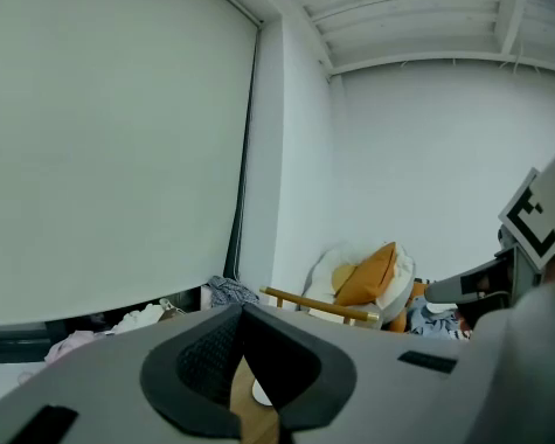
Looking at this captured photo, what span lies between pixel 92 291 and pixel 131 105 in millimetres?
683

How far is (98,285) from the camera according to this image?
394 millimetres

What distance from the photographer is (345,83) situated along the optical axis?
5.296ft

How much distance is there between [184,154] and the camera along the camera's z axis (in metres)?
0.647

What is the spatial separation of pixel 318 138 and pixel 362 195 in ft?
2.175

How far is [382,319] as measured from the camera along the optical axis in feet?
2.881

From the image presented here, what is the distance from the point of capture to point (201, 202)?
0.767 metres

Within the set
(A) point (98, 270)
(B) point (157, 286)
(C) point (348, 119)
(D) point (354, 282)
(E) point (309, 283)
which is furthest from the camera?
(C) point (348, 119)

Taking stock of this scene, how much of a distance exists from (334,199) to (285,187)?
3.048 ft

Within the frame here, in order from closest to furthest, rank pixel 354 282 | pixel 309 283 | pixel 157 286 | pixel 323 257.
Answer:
pixel 157 286 → pixel 354 282 → pixel 309 283 → pixel 323 257

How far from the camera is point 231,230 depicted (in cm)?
97.9

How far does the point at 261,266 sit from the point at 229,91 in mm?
976

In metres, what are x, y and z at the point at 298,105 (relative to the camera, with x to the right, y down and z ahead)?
(0.156, -0.721, 0.998)

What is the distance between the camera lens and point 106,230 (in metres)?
0.415

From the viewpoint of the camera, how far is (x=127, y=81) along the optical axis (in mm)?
377

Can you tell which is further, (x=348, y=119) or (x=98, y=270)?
(x=348, y=119)

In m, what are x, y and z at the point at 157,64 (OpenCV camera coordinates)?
(-0.444, -0.643, 0.452)

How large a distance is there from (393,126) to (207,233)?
1806 mm

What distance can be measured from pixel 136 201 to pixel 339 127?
72.45 inches

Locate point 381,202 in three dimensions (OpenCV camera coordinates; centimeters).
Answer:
(91.6, -16.4, 149.1)

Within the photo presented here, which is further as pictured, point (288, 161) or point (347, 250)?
point (347, 250)

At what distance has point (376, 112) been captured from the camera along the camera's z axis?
148.9 cm

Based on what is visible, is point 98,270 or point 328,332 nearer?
point 328,332
